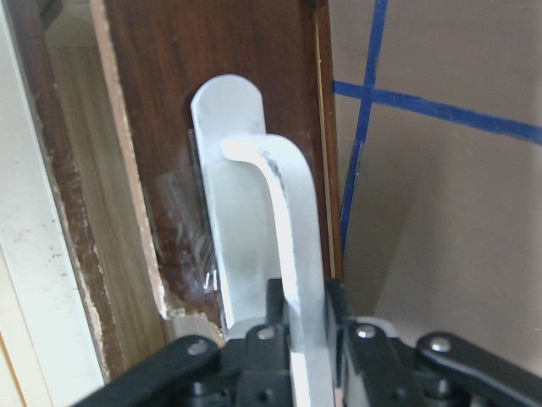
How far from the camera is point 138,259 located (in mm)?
222

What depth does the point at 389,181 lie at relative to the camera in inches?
11.50

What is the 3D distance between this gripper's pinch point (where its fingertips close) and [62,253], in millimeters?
130

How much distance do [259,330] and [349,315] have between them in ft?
0.096

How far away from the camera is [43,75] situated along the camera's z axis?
0.180 metres

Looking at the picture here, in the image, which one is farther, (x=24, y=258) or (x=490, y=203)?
(x=490, y=203)

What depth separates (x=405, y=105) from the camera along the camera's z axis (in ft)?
0.873

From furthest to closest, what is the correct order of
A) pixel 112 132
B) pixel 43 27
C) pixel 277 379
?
pixel 112 132
pixel 43 27
pixel 277 379

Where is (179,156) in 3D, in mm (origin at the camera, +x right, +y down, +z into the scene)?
(-32, -15, 129)

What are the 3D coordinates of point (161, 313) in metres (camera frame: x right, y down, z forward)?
(-0.040, 0.038, 0.137)

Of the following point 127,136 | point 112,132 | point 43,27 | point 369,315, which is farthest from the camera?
point 369,315

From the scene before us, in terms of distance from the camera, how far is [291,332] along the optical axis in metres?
0.134

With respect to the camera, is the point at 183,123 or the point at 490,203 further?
the point at 490,203

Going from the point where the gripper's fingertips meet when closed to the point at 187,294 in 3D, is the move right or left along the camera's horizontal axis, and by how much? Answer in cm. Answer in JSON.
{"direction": "left", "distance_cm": 4.3}

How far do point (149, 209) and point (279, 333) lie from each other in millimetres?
56

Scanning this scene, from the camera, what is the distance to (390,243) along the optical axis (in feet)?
1.010

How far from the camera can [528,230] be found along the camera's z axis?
0.230 m

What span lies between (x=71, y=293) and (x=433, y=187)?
229 mm

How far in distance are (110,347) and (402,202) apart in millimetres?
212

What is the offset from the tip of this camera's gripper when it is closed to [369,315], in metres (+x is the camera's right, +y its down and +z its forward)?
(0.069, 0.060, 0.188)

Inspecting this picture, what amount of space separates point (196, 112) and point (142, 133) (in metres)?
0.019

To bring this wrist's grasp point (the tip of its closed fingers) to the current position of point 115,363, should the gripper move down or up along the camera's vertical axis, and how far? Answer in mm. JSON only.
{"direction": "down", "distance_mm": 52}

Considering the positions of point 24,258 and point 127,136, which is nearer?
point 127,136

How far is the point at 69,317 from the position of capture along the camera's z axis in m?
0.210

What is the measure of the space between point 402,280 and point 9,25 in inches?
11.41

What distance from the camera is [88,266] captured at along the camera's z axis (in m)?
0.204

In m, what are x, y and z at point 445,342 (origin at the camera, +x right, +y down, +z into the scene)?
(0.044, 0.036, 0.103)
